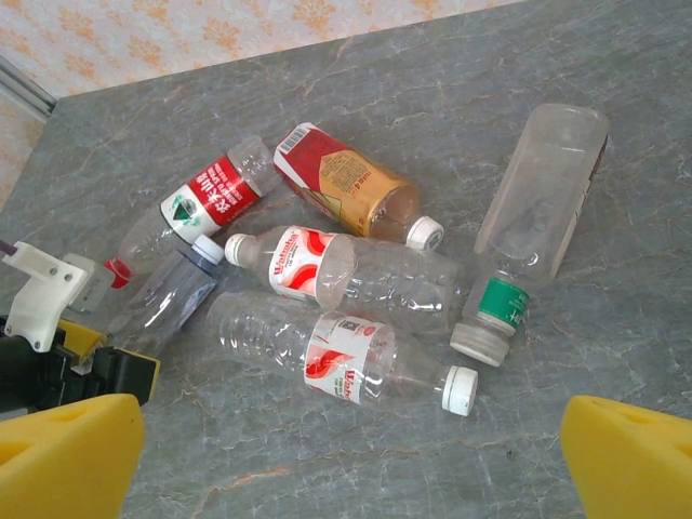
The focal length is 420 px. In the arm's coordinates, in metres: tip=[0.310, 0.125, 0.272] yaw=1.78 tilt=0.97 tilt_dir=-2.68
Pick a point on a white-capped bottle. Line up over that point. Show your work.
White-capped bottle: at (366, 362)
Where the gripper would land: (473, 451)
Gap right in the picture ≈ -0.060 m
Gap up in the picture ≈ 0.057 m
Picture right, in the arm's axes = (cos(yaw), sin(yaw)) = (cos(1.78), sin(1.78)) = (-0.208, 0.978)
Picture up, in the arm's axes = (-sin(yaw), cos(yaw)) = (-0.978, -0.208)
Move = gap right * picture right + gap up * picture up = -0.060 * (-0.208, 0.978) + 0.057 * (-0.978, -0.208) = (-0.043, -0.071) m
Goal = tip + move = (0.310, 0.125) + (-0.043, -0.071) = (0.267, 0.054) m
Distance to move = sqrt((-0.043)^2 + (-0.071)^2) = 0.083 m
Lined up to begin with (within 0.02 m)? 0.083 >= 0.02, so no
